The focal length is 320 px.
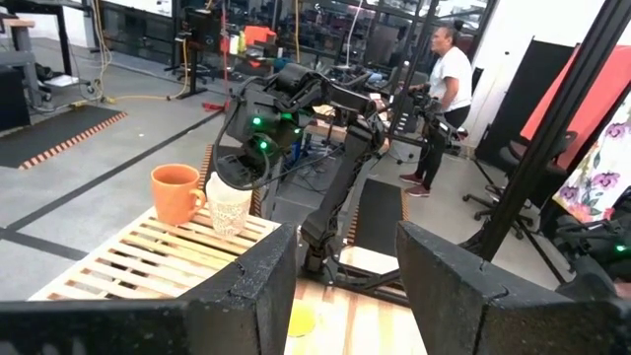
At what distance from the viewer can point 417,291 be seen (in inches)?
3.46

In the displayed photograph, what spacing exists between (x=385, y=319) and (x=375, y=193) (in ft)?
9.04

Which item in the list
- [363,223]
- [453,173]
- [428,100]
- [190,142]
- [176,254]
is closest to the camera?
[176,254]

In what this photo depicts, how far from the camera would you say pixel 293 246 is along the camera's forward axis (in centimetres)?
9.1

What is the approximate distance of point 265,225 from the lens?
0.72 m

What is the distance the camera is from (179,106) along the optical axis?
467.2 cm

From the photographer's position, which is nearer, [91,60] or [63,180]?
[63,180]

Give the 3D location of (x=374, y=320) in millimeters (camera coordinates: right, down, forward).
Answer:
(135, 338, 768)

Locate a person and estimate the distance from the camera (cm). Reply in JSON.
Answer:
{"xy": [445, 89], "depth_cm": 305.9}

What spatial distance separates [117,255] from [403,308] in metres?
0.66

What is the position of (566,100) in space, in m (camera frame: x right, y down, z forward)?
(0.451, -0.147, 0.573)

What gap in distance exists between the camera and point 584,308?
40 millimetres

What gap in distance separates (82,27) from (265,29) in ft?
10.80

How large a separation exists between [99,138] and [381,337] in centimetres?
358.1

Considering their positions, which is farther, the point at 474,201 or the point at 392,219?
the point at 474,201

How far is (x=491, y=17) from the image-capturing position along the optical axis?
5103 mm

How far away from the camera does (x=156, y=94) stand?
4.86 metres

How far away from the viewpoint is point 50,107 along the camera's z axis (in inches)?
142.58
